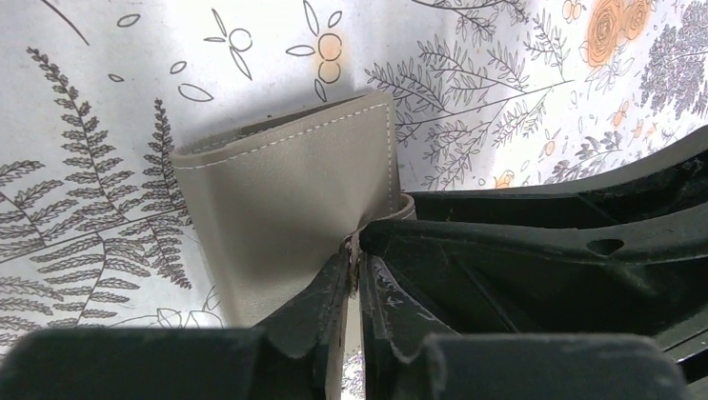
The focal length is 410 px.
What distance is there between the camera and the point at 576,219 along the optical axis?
147 mm

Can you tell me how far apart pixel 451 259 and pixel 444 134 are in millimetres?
74

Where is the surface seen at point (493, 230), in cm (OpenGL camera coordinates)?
(4.5, -1.0, -13.1)

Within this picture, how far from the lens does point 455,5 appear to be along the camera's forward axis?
0.170 meters

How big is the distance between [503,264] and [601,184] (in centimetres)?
5.3

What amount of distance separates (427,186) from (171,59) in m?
0.120

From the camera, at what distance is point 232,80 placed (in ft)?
0.412

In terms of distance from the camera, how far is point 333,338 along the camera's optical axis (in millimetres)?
89

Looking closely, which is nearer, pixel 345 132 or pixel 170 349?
pixel 170 349

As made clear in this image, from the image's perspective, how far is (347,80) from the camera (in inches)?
5.89

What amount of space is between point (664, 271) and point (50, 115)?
160mm

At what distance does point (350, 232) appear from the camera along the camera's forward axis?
0.150 meters

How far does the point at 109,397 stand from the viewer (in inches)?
1.16

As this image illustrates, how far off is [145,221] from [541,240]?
118 millimetres

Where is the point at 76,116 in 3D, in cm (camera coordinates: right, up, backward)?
(-7.0, 2.1, -10.5)

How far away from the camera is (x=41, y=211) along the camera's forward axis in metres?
0.107

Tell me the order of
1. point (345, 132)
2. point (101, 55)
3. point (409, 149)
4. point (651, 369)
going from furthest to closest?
point (409, 149) → point (345, 132) → point (101, 55) → point (651, 369)

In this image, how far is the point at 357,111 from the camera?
13.8 cm

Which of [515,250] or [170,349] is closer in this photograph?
[170,349]

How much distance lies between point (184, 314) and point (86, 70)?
80 mm

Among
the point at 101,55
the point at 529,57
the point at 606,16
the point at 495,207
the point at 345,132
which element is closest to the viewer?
the point at 101,55

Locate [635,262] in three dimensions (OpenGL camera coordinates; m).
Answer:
(0.073, -0.016, -0.103)

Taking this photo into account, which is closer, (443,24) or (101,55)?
(101,55)
